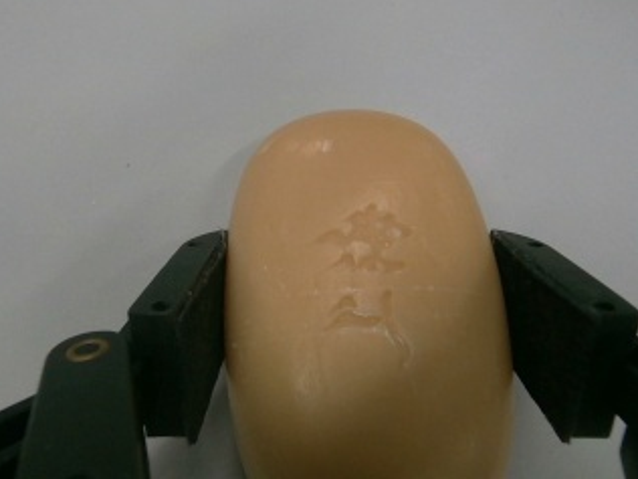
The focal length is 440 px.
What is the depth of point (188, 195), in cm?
11.9
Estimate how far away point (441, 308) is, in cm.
7.6
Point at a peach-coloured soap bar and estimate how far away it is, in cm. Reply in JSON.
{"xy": [370, 364], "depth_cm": 7.0}
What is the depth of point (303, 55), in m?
0.137
